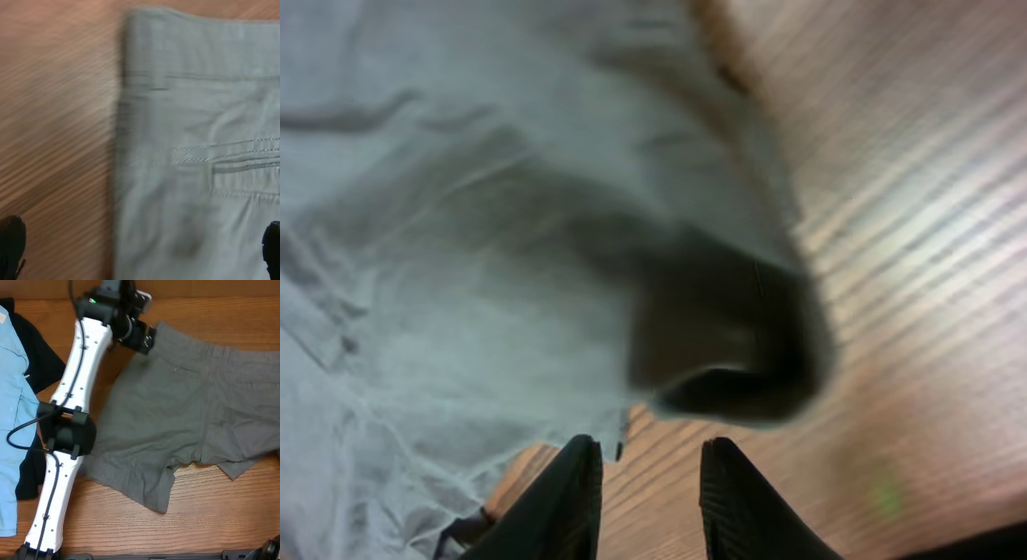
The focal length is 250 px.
1. In the wrist camera image, what side-to-side and up-down translation aligns the tool tip with the waistband at (231, 35), in cm? Leave out the unit. Positive means right and up.
6.4, 6.0
2. Determine the axial distance between the fingertips and the welt pocket at (270, 162). Measure in cm. Leave out the unit.
9.2
3. Advance the TCP 6 cm along its approach direction: would it remain short of the waistband at (231, 35)? (Y/N)
Y
4. Which way should the end effector shift to line up with the welt pocket at (270, 162), left or right?
right
